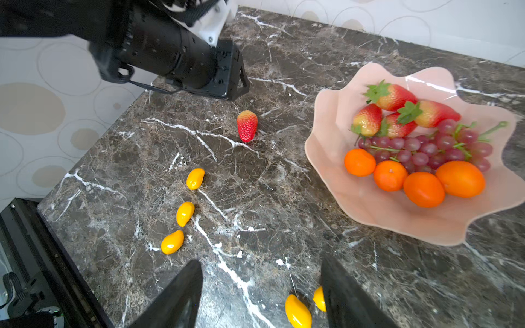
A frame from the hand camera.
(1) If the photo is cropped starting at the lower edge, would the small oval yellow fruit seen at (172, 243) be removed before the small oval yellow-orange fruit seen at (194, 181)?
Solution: Yes.
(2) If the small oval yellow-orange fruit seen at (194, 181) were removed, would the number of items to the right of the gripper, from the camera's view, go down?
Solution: No.
